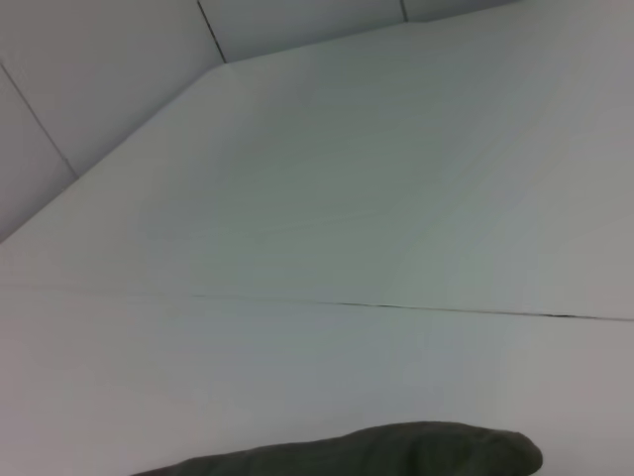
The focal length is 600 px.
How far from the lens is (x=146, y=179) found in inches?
31.06

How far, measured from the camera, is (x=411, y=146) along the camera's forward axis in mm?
590

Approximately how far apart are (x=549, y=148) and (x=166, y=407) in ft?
1.177

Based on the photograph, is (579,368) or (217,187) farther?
(217,187)

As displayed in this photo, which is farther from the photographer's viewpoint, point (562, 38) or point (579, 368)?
point (562, 38)

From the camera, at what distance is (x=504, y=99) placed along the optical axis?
1.965ft

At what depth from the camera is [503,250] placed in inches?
16.26

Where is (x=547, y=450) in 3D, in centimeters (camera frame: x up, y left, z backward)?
(-9.8, -10.5, -28.3)

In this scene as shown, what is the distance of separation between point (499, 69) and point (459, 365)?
427 mm

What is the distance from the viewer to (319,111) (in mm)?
761

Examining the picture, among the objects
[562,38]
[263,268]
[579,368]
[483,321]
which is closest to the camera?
[579,368]

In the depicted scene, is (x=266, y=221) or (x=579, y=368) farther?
(x=266, y=221)

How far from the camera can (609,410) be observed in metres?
0.288

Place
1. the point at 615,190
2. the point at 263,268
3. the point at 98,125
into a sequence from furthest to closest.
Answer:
1. the point at 98,125
2. the point at 263,268
3. the point at 615,190

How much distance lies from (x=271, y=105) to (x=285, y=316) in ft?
1.573

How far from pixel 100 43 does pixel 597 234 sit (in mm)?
822

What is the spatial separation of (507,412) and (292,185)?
362mm

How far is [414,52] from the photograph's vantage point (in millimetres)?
810

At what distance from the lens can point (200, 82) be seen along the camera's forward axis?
1092 mm

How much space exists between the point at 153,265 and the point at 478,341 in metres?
0.346

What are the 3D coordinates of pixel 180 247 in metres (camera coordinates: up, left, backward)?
(-0.006, 0.140, -0.594)

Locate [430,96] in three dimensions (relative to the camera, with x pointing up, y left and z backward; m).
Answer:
(0.161, -0.120, -0.671)

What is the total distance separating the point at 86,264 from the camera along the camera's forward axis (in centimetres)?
64.2
